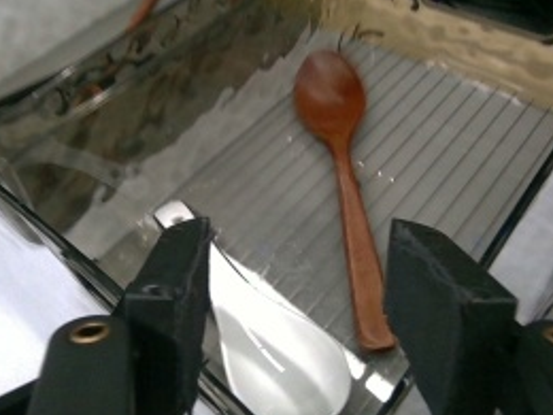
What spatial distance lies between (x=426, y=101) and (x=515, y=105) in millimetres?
49

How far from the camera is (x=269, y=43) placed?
0.280 meters

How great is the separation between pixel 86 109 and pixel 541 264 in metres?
0.218

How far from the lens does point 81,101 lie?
206mm

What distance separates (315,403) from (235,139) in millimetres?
155

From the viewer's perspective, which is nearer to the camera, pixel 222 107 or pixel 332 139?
pixel 332 139

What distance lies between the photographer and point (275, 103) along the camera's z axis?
28.8cm

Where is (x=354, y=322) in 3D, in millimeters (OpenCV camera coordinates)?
(33, 49, 199)

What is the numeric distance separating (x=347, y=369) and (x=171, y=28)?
0.179m

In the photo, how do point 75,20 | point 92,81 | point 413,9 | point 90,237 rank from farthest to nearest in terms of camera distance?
point 75,20
point 413,9
point 90,237
point 92,81

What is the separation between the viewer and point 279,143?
0.878 ft

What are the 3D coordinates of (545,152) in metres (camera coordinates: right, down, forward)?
(0.141, -0.029, 0.251)

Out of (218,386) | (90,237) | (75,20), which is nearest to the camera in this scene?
(218,386)

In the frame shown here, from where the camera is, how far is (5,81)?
32.4cm

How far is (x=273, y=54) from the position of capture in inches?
11.20

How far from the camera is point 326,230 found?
0.751ft

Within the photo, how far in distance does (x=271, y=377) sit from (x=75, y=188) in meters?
0.132

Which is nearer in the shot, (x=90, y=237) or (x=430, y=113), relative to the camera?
(x=90, y=237)

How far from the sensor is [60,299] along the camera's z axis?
0.215 meters

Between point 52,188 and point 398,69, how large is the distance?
0.219m

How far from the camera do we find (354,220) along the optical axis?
219mm

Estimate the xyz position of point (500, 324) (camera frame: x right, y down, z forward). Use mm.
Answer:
(34, 18, 71)
